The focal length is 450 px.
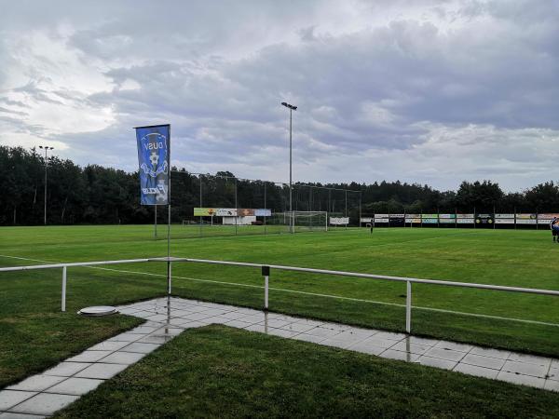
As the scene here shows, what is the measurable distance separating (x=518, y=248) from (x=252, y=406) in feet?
76.2

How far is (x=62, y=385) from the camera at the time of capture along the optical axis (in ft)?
14.4

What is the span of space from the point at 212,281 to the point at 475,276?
772 centimetres

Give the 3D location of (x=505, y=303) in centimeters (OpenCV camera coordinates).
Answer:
(460, 190, 914)

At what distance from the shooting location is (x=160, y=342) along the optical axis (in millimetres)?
5820

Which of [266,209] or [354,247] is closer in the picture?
[354,247]

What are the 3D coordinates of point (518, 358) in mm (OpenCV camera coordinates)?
(2865, 1782, 5387)

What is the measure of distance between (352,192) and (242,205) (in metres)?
21.7

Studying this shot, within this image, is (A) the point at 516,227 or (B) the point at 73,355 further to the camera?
(A) the point at 516,227

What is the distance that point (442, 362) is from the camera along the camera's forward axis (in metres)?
5.17

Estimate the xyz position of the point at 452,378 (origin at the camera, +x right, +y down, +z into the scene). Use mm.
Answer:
(1768, 1730, 4598)

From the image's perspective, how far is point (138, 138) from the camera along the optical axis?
9.39 m

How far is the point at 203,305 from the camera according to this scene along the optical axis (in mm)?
8211

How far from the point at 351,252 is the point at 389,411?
1669 cm

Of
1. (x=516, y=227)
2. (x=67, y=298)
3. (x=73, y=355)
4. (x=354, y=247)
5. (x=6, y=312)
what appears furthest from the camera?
(x=516, y=227)

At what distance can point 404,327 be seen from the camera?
22.0 feet

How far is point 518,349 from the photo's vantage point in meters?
5.67

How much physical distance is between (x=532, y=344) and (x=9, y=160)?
84.9m

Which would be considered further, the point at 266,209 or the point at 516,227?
the point at 516,227

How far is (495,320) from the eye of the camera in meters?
7.48

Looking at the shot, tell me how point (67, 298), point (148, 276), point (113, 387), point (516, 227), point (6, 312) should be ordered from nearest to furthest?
point (113, 387)
point (6, 312)
point (67, 298)
point (148, 276)
point (516, 227)

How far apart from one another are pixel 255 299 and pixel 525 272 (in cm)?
967

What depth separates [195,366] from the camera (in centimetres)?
488
